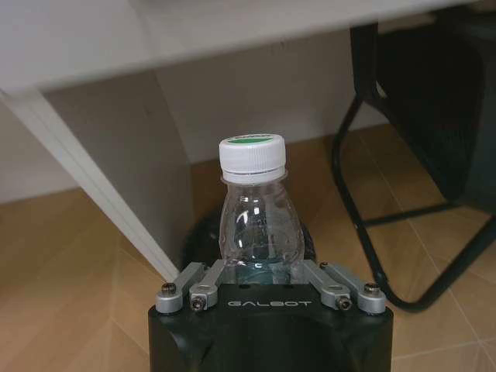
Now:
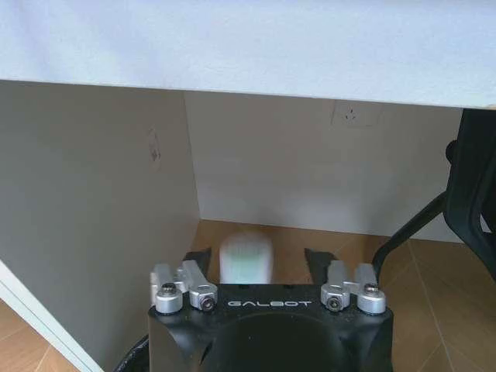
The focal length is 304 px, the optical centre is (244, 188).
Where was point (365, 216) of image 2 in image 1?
[318, 121]
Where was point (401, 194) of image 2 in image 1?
[341, 93]
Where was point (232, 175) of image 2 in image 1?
[203, 118]
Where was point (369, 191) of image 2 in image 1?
[315, 98]
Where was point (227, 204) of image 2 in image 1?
[206, 144]
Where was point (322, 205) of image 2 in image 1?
[283, 122]
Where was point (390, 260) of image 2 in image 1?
[346, 149]
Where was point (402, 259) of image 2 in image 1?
[354, 145]
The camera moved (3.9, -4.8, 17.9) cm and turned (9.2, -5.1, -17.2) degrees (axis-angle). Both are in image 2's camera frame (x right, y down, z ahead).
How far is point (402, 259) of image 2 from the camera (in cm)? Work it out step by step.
Same point in image 1: (354, 145)
Lens distortion: small
Corrected for the turn = (354, 145) rotated by (-9.2, 5.1, 17.2) degrees = (386, 232)
Parallax in y = 232 - 259 = -27 px
Pixels from centre = 232 - 188 = 44 px
Depth = (focal length * move down - pixels from centre * move ahead) / parallax = (304 * (-4.8) - 44 * 17.9) / (-27) = (-1459.2 - 787.6) / (-27) = -2246.8 / (-27) = 83.2 cm
